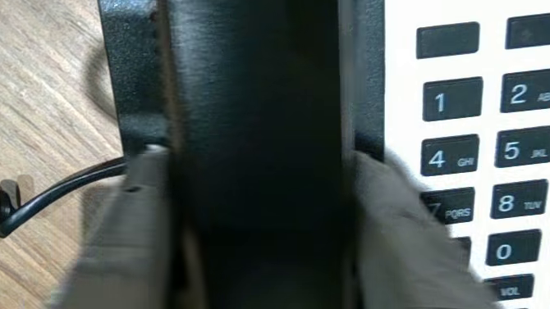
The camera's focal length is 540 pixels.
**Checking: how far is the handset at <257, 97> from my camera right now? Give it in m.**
0.089 metres

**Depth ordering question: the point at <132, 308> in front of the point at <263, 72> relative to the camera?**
yes

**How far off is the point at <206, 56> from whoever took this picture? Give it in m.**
0.087 metres

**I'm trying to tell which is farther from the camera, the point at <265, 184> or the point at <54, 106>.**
the point at <54, 106>

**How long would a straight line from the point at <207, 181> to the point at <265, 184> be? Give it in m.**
0.010 metres

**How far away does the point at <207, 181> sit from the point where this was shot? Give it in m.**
0.092 metres

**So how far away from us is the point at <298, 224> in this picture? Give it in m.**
0.096 metres

